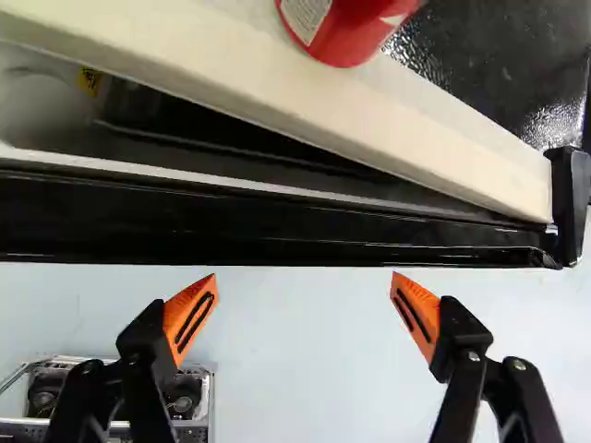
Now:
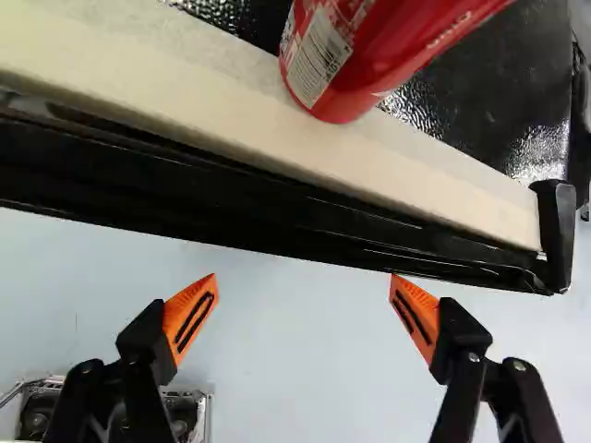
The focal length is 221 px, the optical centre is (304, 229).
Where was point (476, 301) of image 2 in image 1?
[476, 284]
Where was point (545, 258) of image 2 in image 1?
[556, 232]
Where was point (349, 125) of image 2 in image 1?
[352, 70]
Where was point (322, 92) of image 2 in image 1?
[322, 19]
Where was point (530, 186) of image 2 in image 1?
[545, 154]
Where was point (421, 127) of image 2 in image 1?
[433, 79]
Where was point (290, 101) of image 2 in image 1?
[285, 36]
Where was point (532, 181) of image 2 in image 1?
[547, 148]
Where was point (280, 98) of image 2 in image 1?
[273, 33]
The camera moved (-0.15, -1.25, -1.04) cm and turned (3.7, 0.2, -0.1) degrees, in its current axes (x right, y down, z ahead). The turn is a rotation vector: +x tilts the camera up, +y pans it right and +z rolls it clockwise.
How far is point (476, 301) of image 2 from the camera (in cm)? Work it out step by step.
Same point in image 1: (476, 284)
Lens distortion: small
Without the rotation = (476, 284) rotated by (-3.7, -0.2, 0.1) degrees = (478, 300)
Disparity in x = 478 - 476 = 2 px, too small to triangulate
Depth: about 139.0 cm
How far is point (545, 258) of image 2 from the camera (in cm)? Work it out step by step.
Same point in image 1: (556, 232)
Lens distortion: too large to triangulate
Depth: about 19.8 cm
